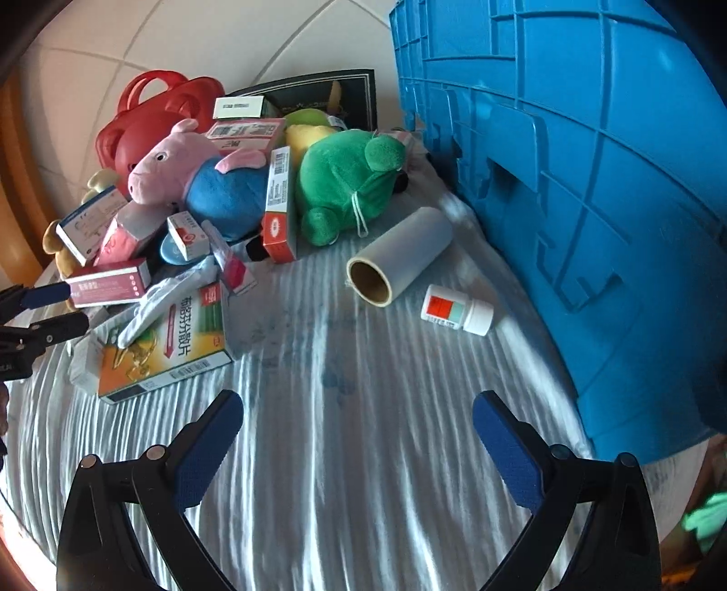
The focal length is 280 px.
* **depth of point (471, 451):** 14 cm
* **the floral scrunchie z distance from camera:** not in view
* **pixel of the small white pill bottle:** (457, 310)
